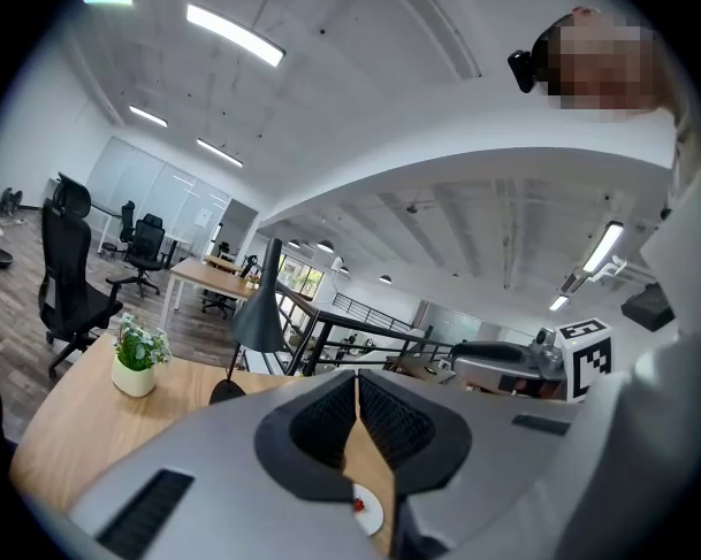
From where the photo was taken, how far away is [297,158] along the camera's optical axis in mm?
3282

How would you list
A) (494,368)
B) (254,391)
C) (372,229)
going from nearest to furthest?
(494,368) → (254,391) → (372,229)

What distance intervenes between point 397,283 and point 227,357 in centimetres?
565.4

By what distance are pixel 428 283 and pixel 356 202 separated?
370.0 cm

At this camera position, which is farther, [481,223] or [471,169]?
[481,223]

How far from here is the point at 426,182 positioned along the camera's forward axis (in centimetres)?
107.7

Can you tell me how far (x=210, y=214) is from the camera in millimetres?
3735

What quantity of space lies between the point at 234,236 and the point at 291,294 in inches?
165.69

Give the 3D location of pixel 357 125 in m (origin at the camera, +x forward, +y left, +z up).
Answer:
(2.035, -0.091, 2.237)

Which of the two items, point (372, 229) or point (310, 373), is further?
point (372, 229)

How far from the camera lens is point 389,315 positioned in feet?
21.286

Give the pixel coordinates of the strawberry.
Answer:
(359, 506)

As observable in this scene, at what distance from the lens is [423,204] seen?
301.6 centimetres

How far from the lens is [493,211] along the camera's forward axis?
2.257 m

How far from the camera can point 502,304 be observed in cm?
445.1

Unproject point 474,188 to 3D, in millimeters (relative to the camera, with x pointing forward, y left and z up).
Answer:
(2086, -1846, 1386)

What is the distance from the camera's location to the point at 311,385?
8.4cm

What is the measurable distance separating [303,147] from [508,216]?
12.871 feet
